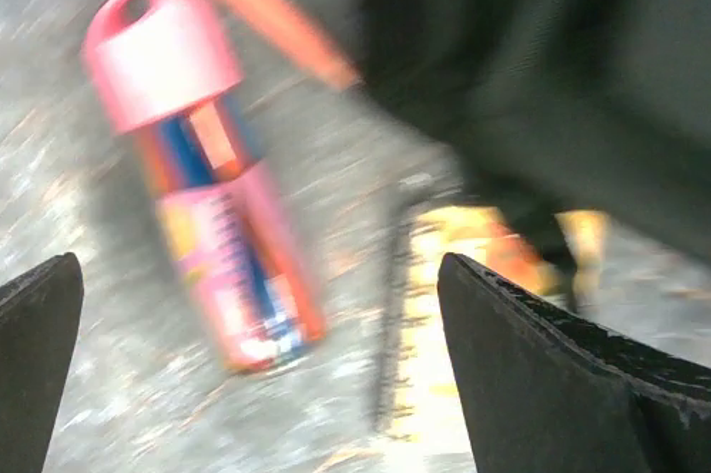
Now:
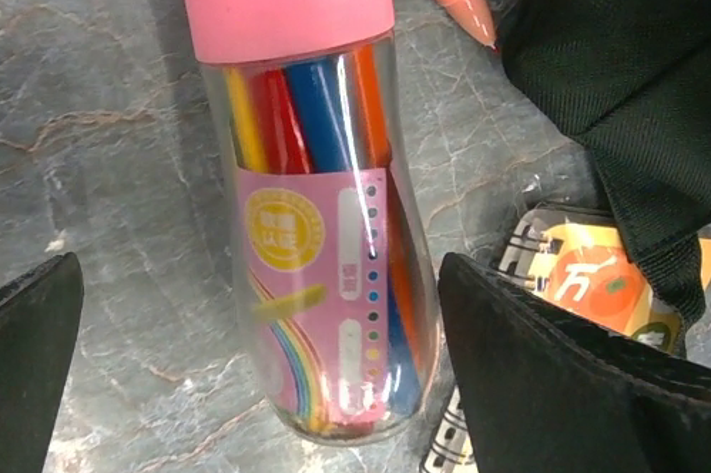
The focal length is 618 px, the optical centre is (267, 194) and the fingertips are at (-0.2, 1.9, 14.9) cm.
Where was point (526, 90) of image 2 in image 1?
[395, 112]
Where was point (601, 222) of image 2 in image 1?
[477, 204]
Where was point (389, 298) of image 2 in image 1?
[254, 267]
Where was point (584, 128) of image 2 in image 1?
[444, 132]
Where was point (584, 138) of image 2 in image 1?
[444, 141]
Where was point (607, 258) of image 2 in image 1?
[496, 232]
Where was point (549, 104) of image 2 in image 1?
[412, 119]
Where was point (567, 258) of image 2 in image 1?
[457, 234]
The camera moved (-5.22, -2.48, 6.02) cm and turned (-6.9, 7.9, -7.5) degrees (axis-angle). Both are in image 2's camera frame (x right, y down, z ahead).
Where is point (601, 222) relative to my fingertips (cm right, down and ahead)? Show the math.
Same point in image 1: (477, 204)
Lens distortion: small
Without the rotation = (477, 204) rotated by (6.9, -7.9, 7.5) degrees = (388, 151)
Disparity in x = 388 − 601 = -213 px
Pixels from centre = 388 − 267 = 121 px
Depth = (focal length × move right − pixels from centre × move ahead) / disparity = (618 × (-5.22) − 121 × 6.02) / (-213) = (-3225.96 − 728.42) / (-213) = -3954.38 / (-213) = 18.6 cm
Right of the camera = (x − centre x) × depth / focal length = (601 − 267) × 18.6 / 618 = 10.1 cm
Down from the camera = (y − centre y) × depth / focal length = (222 − 194) × 18.6 / 618 = 0.8 cm
From the fingertips = (right, down, depth) − fingertips = (10.1, 0.8, 18.6) − (-0.2, 1.9, 14.9) = (10.3, -1.1, 3.7) cm
If I closed now, would that point be between the fingertips? no
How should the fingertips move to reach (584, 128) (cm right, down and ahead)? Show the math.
Same point in image 1: (444, 132)
Lens distortion: small
Without the rotation = (444, 132) rotated by (6.9, -7.9, 7.5) degrees = (368, 77)
Disparity in x = 368 − 584 = -216 px
Pixels from centre = 368 − 267 = 101 px
Depth = (focal length × move right − pixels from centre × move ahead) / disparity = (618 × (-5.22) − 101 × 6.02) / (-216) = (-3225.96 − 608.02) / (-216) = -3833.98 / (-216) = 17.7 cm
Right of the camera = (x − centre x) × depth / focal length = (584 − 267) × 17.7 / 618 = 9.1 cm
Down from the camera = (y − centre y) × depth / focal length = (128 − 194) × 17.7 / 618 = -1.9 cm
From the fingertips = (right, down, depth) − fingertips = (9.1, -1.9, 17.7) − (-0.2, 1.9, 14.9) = (9.3, -3.8, 2.8) cm
If I closed now, would that point be between the fingertips? no
